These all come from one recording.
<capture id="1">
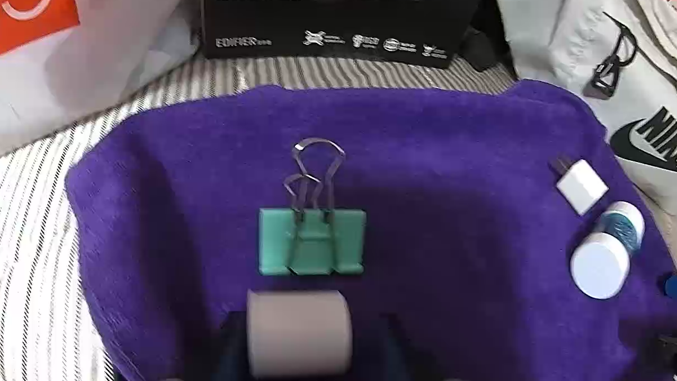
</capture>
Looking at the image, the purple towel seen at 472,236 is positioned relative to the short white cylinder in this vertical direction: up.
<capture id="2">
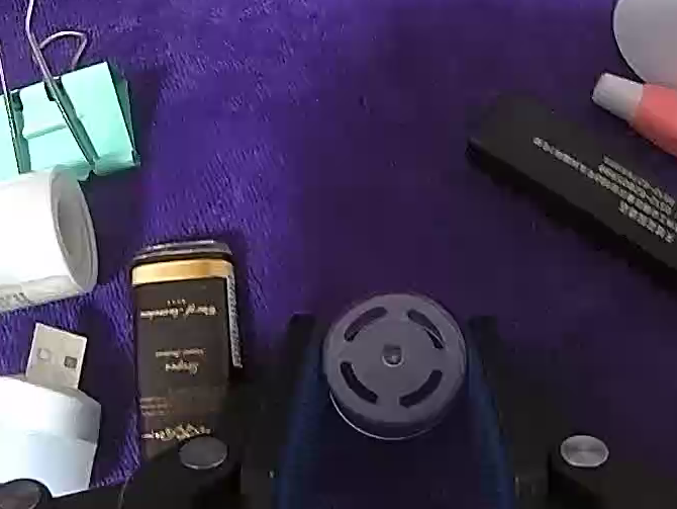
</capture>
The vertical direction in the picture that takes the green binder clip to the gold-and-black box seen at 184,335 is down.
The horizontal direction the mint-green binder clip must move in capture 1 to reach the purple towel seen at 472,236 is right.
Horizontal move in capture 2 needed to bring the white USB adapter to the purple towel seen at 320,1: right.
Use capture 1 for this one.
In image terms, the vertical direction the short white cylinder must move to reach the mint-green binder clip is up.
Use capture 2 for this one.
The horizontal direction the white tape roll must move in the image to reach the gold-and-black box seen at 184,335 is right.
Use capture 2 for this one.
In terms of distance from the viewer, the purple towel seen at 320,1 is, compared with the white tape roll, farther.
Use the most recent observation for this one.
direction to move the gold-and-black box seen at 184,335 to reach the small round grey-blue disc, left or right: right
